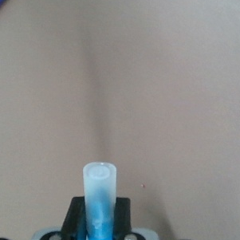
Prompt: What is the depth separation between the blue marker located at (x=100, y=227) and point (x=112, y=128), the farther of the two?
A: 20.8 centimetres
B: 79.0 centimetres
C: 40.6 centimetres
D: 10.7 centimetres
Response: A

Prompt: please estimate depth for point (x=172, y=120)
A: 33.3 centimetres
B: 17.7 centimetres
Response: A

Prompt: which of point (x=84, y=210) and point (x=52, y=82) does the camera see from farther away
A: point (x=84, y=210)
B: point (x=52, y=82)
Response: B

